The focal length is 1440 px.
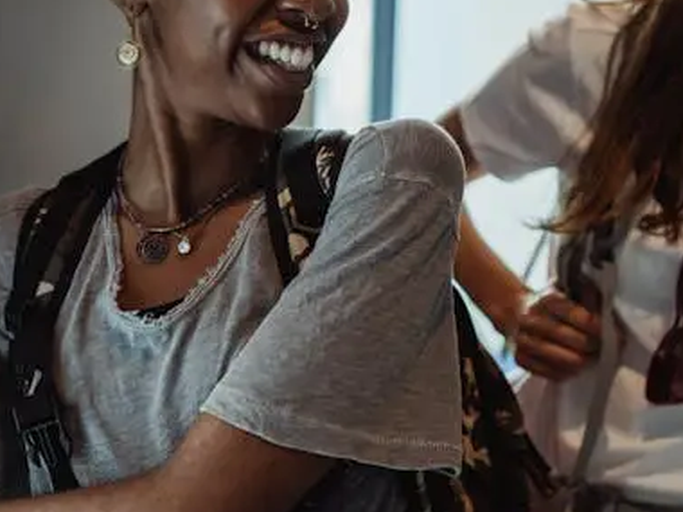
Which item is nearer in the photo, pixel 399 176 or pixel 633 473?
pixel 399 176

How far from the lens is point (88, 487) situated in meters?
0.93

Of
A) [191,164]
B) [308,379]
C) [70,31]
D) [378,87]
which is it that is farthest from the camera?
[378,87]

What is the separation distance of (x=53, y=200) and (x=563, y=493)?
623 millimetres

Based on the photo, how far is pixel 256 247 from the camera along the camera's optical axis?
983 millimetres

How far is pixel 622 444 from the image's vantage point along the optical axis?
1381 millimetres

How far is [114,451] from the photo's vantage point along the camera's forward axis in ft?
3.24

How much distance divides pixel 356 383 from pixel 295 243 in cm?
12

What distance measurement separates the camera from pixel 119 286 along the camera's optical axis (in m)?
1.01

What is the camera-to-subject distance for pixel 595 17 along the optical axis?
1.51 m

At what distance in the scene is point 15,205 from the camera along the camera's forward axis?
108 centimetres

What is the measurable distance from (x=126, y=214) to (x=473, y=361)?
293 millimetres

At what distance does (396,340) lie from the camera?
2.99ft

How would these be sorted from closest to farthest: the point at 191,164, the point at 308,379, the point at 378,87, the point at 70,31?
the point at 308,379
the point at 191,164
the point at 70,31
the point at 378,87

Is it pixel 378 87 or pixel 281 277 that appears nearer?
pixel 281 277

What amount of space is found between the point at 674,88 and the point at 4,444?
0.72 metres

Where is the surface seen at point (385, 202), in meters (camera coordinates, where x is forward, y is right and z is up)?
(0.92, 0.03, 0.03)

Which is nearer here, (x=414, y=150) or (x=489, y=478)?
(x=414, y=150)

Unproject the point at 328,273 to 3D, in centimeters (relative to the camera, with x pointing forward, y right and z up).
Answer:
(90, -1, -1)

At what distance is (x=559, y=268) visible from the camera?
1.45 m

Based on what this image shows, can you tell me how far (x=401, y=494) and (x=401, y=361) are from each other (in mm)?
130

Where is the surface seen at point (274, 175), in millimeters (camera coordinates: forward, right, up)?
(1013, -48, 57)

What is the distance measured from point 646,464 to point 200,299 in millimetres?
581
